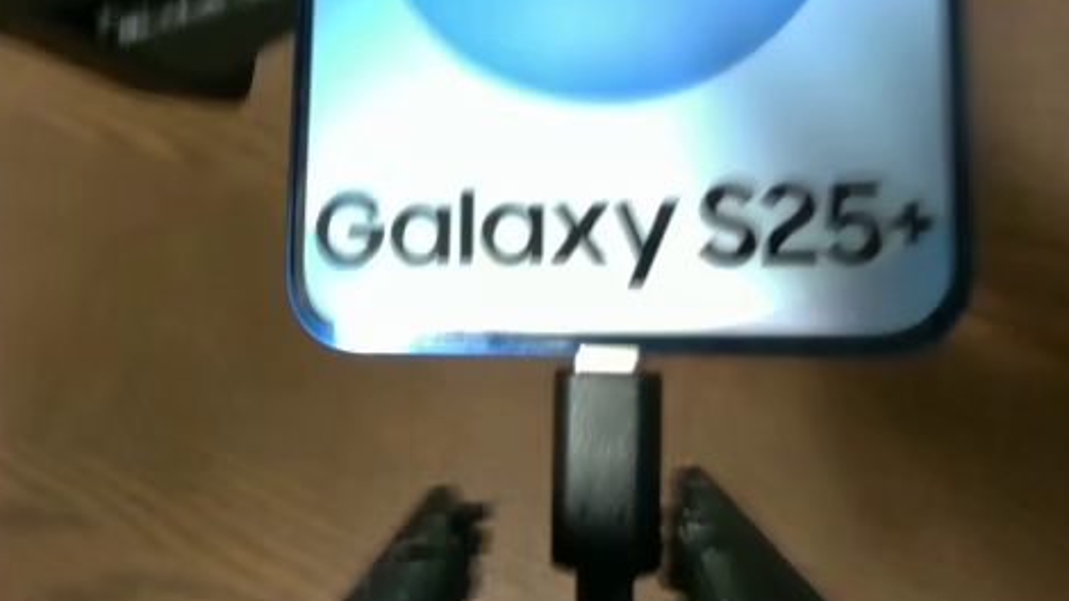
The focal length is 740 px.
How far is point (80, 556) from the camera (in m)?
0.322
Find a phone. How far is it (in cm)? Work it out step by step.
Location: (628, 128)
Opposite edges: (296, 112), (960, 112)
Apparent size = 960 - 296 = 664 px
Real size ~ 7.2 cm
Distance = focal length * real size / apparent size = 740 * 7.2 / 664 = 8.0 cm
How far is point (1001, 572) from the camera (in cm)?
25.3
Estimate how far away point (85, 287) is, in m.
0.385
